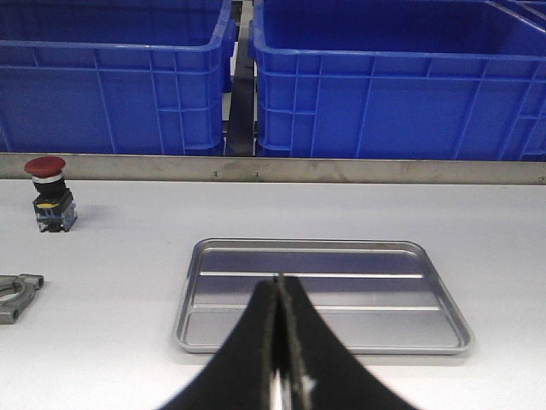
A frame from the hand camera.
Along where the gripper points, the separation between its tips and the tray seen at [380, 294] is 232 millimetres.
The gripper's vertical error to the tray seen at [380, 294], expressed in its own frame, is 149 millimetres down.
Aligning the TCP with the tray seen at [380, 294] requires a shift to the right.
